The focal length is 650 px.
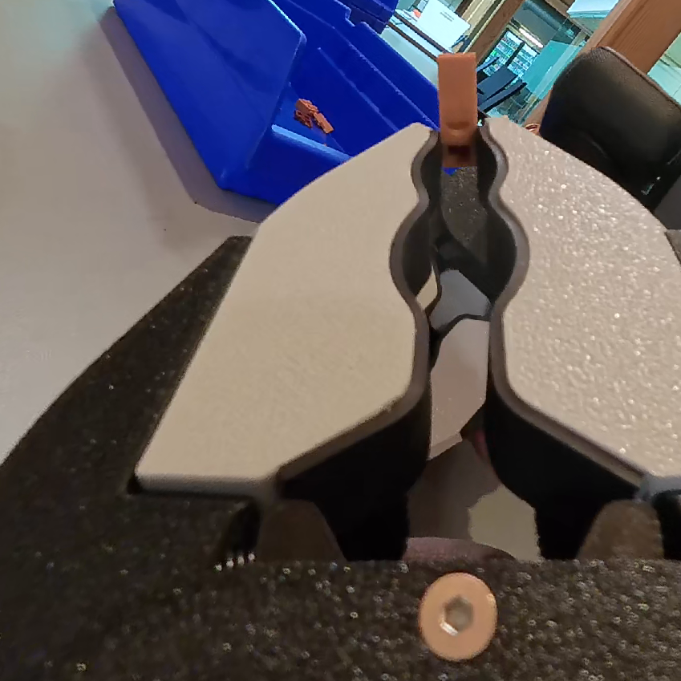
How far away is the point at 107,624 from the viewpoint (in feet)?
0.212

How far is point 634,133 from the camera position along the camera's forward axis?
0.168m

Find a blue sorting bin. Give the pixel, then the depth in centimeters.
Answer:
(228,48), 37.5 centimeters

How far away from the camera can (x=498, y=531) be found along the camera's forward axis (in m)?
0.292

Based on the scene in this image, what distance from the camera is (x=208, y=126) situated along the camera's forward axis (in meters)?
0.390

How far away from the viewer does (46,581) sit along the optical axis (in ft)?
0.224
